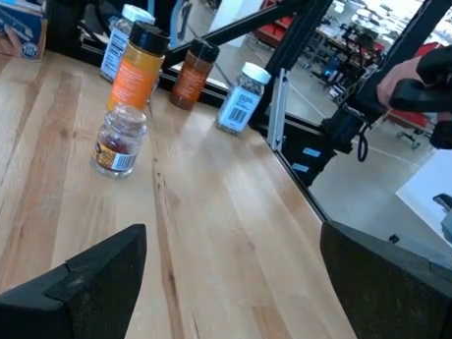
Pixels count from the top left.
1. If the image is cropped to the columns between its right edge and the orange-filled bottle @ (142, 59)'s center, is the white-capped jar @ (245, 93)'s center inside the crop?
yes
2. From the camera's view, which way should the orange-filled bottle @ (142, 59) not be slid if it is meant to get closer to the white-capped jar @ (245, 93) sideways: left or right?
left
